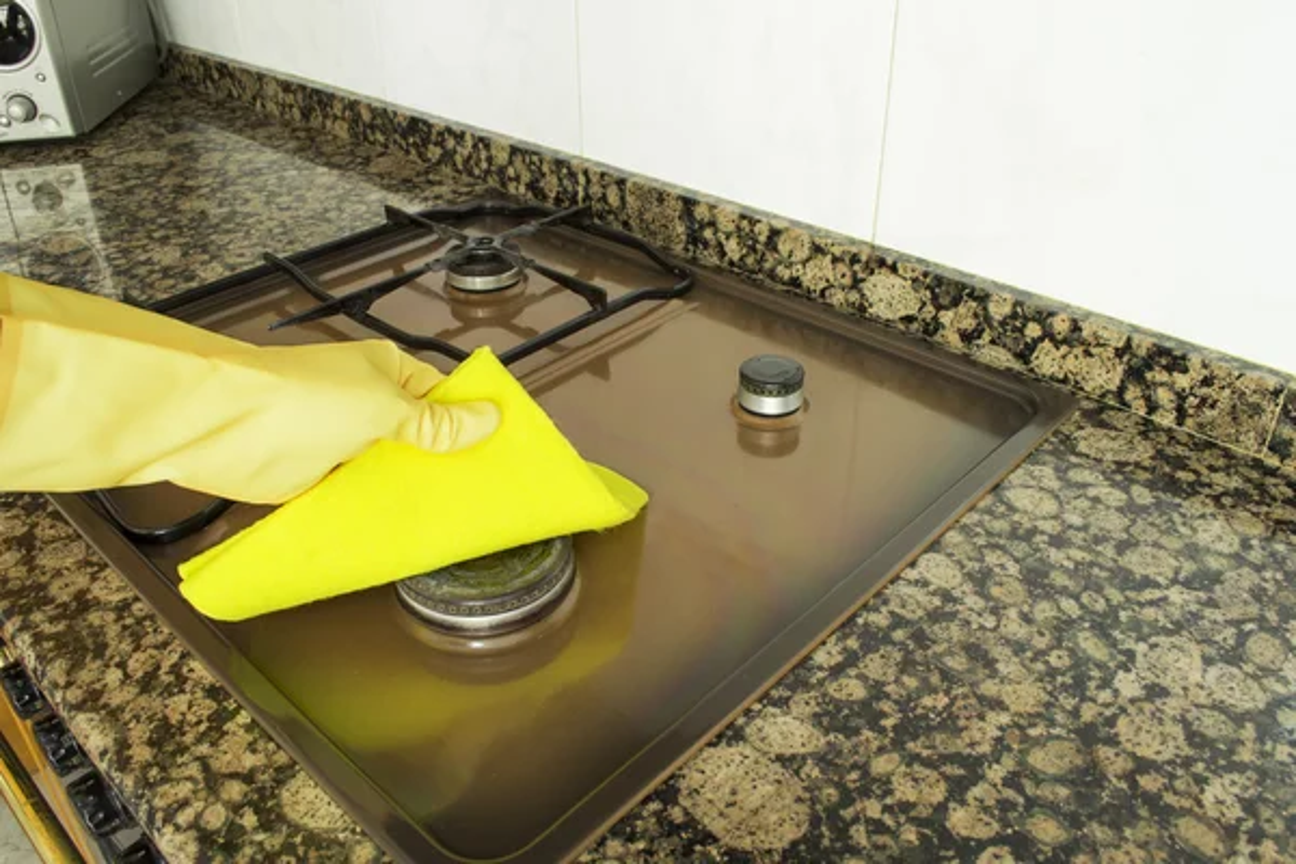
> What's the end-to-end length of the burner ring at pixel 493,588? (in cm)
Around 9.4 cm, longest side.
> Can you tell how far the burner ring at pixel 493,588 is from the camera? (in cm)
84.8 cm.
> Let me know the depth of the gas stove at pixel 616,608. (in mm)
Roughly 868 mm from the viewpoint.
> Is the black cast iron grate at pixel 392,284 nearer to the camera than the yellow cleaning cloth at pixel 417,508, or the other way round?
The yellow cleaning cloth, it seems.
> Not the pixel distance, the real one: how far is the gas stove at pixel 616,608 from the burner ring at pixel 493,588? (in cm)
Just about 7.0 cm.
